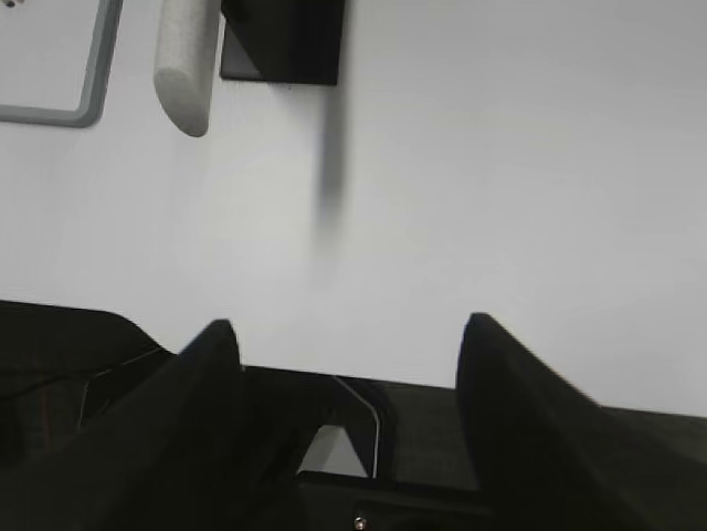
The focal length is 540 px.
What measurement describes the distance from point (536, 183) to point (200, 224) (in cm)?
21.6

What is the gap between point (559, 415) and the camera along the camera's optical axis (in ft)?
0.255

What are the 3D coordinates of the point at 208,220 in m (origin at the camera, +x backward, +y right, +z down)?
(-0.356, -0.096, -0.016)

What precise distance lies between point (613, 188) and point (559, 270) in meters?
0.060

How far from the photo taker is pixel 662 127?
33.4 cm

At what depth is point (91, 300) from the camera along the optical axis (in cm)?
35.6

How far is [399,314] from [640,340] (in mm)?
141

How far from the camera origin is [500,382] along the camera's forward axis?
0.095 m

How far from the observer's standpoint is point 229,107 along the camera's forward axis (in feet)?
1.195

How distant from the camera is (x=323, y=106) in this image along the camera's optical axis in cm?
35.8

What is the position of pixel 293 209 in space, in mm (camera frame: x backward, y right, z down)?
(-351, -40, -23)

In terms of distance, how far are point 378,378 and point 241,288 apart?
0.104 m

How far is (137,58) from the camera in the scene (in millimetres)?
376

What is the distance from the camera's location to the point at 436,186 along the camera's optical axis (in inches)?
13.53

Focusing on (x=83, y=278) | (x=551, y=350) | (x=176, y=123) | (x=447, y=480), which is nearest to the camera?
(x=176, y=123)

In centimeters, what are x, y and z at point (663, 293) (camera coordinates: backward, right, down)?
(-32.3, 18.2, 2.9)

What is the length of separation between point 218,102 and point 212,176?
0.167 ft

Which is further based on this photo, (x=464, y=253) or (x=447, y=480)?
(x=447, y=480)

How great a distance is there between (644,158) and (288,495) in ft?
0.945

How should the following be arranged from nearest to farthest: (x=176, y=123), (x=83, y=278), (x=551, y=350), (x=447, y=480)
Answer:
(x=176, y=123), (x=551, y=350), (x=83, y=278), (x=447, y=480)

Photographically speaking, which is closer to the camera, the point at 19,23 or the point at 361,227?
the point at 361,227

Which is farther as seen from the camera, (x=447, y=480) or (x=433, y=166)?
(x=447, y=480)

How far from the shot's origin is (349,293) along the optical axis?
0.341 m
